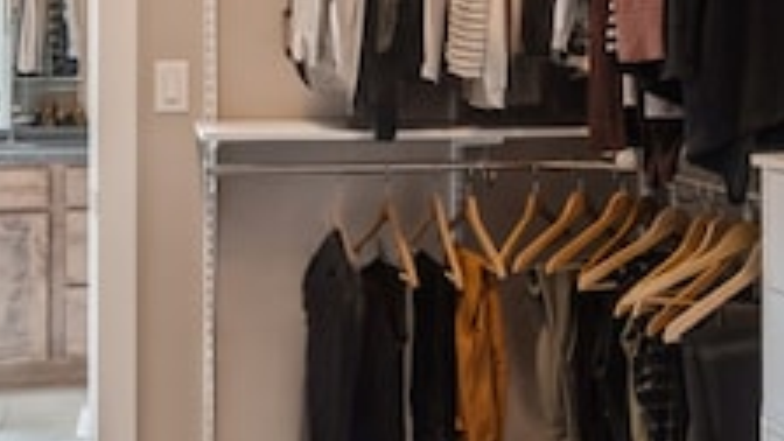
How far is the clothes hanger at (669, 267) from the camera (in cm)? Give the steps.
Endpoints: (711, 216), (619, 315)
True size: about 25.9 cm
Size in pixels = sqrt((711 - 619)^2 + (315 - 216)^2) = 135 px
Focal length: about 1030 px
Distance = focal length * true size / size in pixels = 1030 * 25.9 / 135 = 197.6 cm
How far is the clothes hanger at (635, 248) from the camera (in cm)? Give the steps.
Endpoints: (580, 290), (681, 211)
True size: about 26.5 cm
Size in pixels = sqrt((681 - 580)^2 + (290 - 211)^2) = 128 px
Distance = focal length * true size / size in pixels = 1030 * 26.5 / 128 = 213.2 cm
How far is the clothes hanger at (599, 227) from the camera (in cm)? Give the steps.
Endpoints: (632, 190), (551, 273)
True size: about 25.5 cm
Size in pixels = sqrt((632 - 551)^2 + (273 - 190)^2) = 116 px
Distance = focal length * true size / size in pixels = 1030 * 25.5 / 116 = 226.4 cm
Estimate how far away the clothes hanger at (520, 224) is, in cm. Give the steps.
Endpoints: (539, 182), (502, 275)
True size: about 23.6 cm
Size in pixels = sqrt((539 - 502)^2 + (275 - 182)^2) = 100 px
Distance = focal length * true size / size in pixels = 1030 * 23.6 / 100 = 243.1 cm
